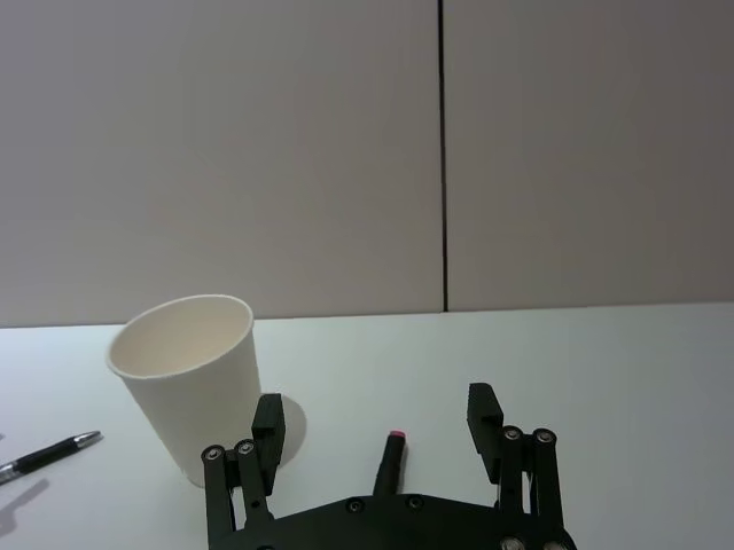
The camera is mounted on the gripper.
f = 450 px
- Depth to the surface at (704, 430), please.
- approx. 30.7 cm
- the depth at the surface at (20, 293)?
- approx. 49.9 cm
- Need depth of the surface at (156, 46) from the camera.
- approx. 35.8 cm
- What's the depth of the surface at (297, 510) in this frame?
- approx. 29.4 cm
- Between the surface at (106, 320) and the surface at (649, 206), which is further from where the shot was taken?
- the surface at (106, 320)
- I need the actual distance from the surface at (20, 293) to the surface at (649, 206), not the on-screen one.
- approx. 64.8 cm
